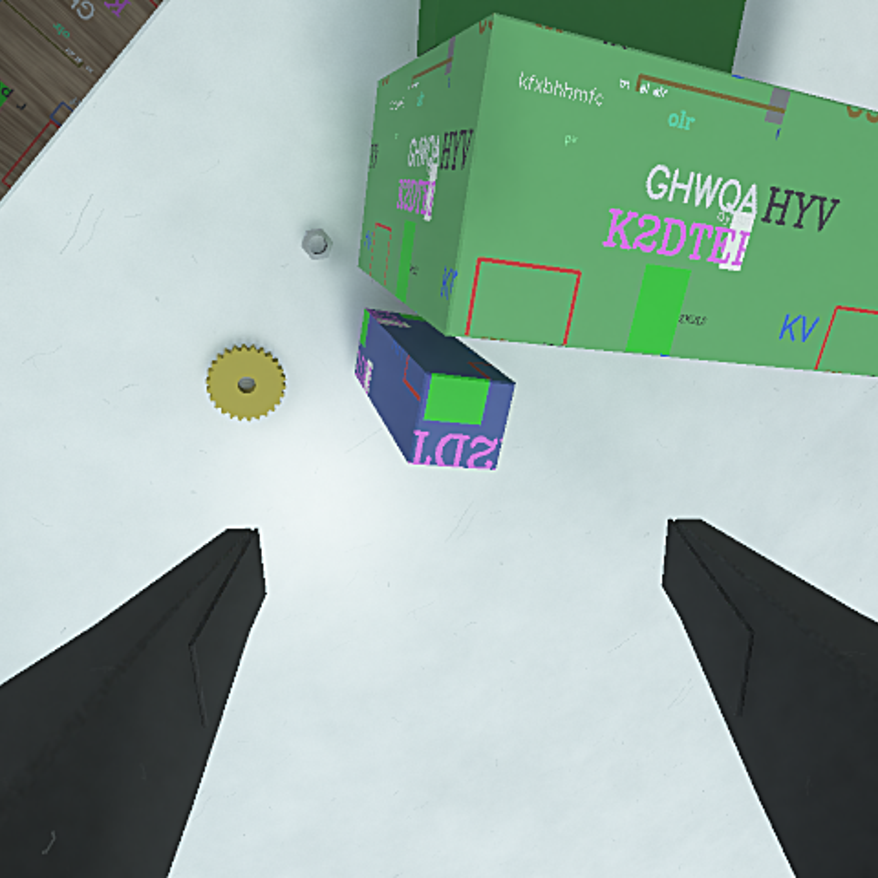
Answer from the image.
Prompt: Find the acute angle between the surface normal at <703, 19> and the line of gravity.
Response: 0°

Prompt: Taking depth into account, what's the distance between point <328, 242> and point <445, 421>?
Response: 127 millimetres

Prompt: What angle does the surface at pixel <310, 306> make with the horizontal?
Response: 0°

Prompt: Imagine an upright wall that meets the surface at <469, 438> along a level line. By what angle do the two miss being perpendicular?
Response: 0°

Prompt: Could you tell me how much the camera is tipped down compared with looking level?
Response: 63°

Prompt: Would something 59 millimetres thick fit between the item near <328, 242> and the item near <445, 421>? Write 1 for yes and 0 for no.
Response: 0

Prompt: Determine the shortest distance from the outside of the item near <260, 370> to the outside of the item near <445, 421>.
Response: 35 millimetres

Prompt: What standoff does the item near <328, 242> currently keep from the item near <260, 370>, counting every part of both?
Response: 49 millimetres

